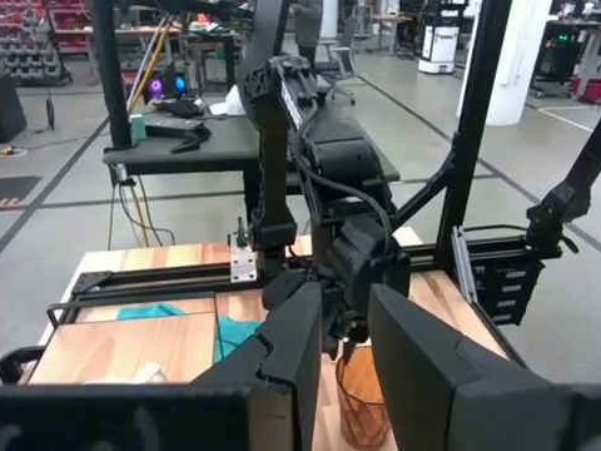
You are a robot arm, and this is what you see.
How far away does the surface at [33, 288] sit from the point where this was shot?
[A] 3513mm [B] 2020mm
[B]
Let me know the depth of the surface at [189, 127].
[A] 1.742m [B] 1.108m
[B]
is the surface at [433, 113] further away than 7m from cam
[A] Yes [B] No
[B]
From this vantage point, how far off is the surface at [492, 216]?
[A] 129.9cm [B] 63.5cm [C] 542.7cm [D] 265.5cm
[D]
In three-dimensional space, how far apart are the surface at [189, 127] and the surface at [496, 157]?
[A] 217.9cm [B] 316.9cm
[B]
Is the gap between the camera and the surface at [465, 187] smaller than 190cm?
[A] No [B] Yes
[B]
